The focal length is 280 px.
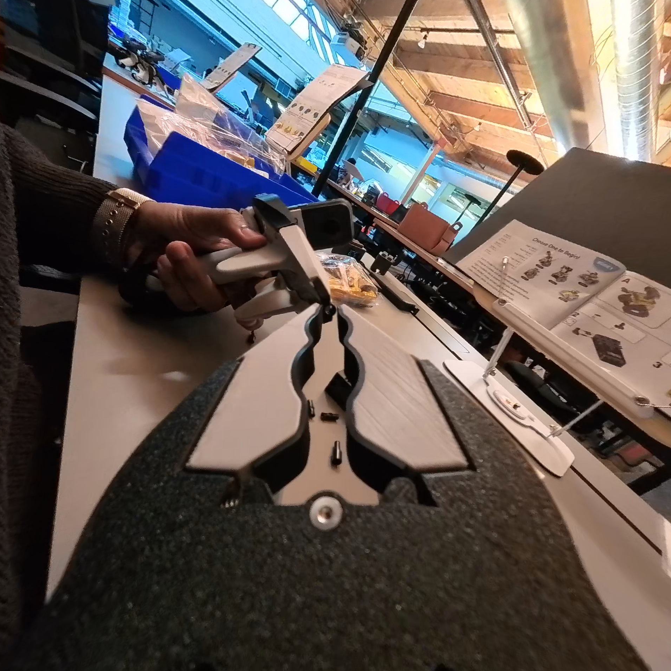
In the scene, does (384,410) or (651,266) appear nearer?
(384,410)

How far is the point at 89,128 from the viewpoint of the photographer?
72.1 cm

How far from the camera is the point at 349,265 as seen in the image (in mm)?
507

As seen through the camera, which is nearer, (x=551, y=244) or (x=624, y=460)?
(x=551, y=244)

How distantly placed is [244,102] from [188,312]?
6116 millimetres

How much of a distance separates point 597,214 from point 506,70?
5.031m

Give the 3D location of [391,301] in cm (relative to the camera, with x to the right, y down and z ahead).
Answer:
(12.9, -7.8, 65.7)

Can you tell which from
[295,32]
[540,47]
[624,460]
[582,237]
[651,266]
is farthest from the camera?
[295,32]

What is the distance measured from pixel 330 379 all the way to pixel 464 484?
232 millimetres

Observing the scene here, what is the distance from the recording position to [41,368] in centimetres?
16.2

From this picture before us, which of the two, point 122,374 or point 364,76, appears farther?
point 364,76

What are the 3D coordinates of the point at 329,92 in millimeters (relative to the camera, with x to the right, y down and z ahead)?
(-22, -997, 1163)

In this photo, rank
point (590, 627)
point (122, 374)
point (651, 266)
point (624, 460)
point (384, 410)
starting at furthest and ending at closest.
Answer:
point (624, 460) → point (651, 266) → point (122, 374) → point (384, 410) → point (590, 627)

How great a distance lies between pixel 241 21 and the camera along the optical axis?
4.681 metres

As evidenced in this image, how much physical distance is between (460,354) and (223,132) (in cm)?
64.2

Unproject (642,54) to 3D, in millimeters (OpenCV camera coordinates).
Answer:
(2293, -2094, 2120)

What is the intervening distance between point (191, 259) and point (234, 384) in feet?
0.497

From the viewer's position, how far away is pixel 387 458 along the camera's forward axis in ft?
0.218

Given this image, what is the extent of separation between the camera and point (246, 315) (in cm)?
19.7

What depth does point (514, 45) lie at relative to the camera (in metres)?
3.824

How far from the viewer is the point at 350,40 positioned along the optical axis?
15.827 feet

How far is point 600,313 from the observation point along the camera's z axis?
0.372 m

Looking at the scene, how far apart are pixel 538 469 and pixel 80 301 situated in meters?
0.527
